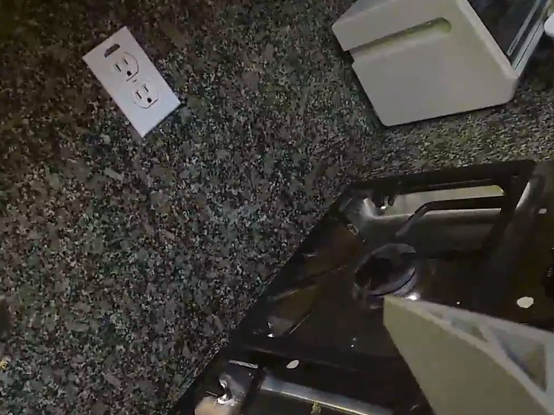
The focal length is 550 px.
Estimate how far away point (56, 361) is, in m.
0.547
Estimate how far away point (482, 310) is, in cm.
42.4
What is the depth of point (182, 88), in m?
0.663
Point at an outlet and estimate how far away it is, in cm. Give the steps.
Location: (121, 64)
Endpoints: (103, 41), (161, 120)
Size in the image = √((161 - 103)² + (120 - 41)²) = 98 px
Actual size ≈ 11.1 cm
Depth = focal length · actual size / size in the image = 550 · 11.1 / 98 = 62.3 cm
